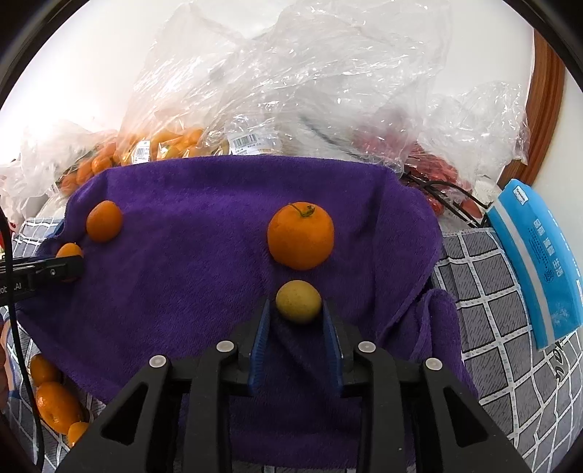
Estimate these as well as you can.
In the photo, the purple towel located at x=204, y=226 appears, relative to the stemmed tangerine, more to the left.
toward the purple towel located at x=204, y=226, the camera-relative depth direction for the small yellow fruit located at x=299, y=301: farther
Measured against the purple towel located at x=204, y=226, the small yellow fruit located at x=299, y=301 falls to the right in the image.
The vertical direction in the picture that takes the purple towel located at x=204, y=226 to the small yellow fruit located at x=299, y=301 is down.
